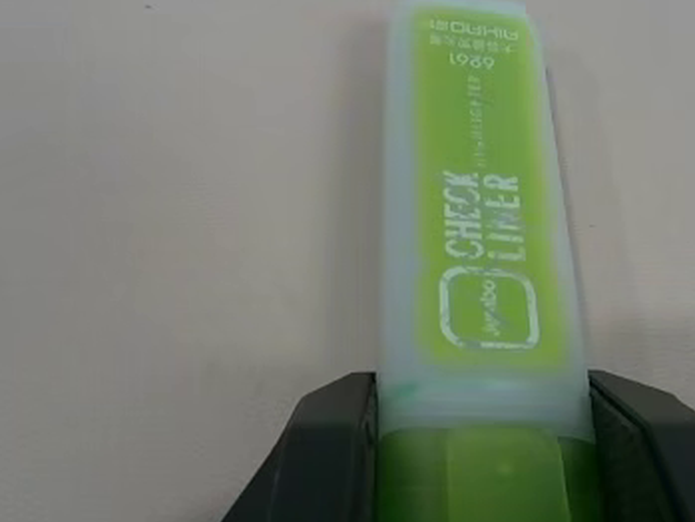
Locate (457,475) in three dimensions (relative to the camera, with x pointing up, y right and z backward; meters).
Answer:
(-0.023, 0.012, -0.081)

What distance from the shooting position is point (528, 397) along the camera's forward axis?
0.088 meters

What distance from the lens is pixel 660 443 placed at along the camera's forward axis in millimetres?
70

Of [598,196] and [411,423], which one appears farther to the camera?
[598,196]

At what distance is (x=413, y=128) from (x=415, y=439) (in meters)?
0.051

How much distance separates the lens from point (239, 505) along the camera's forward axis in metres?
0.068

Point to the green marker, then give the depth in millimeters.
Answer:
(486,311), 95 millimeters

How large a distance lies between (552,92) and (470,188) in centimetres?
3.2

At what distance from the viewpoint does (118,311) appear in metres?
0.113

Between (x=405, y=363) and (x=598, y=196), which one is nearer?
(x=405, y=363)

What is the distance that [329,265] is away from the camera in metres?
0.112

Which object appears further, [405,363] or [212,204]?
[212,204]

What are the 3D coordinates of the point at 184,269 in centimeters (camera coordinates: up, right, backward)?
(-0.1, -2.3, -11.5)

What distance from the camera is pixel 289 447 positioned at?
73 mm

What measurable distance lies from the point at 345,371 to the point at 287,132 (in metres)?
0.043

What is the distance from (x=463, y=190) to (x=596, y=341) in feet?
0.091

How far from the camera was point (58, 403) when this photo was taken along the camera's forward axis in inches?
4.12

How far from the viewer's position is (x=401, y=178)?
112mm
